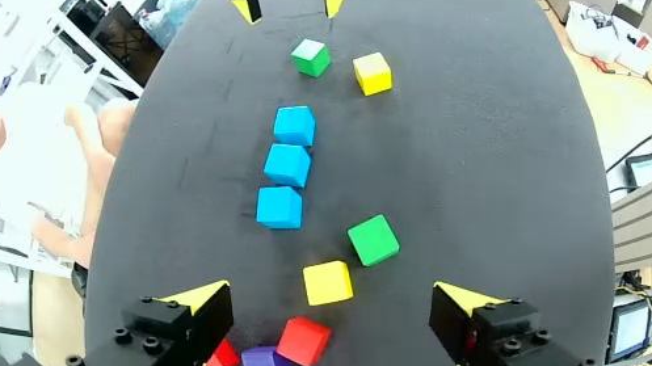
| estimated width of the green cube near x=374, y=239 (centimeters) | 3 |
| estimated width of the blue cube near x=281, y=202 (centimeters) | 4 |
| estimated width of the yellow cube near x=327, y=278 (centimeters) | 3 |
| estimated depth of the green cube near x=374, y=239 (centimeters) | 20 |
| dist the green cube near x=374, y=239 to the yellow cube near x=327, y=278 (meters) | 0.05 |
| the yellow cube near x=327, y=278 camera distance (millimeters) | 200 |
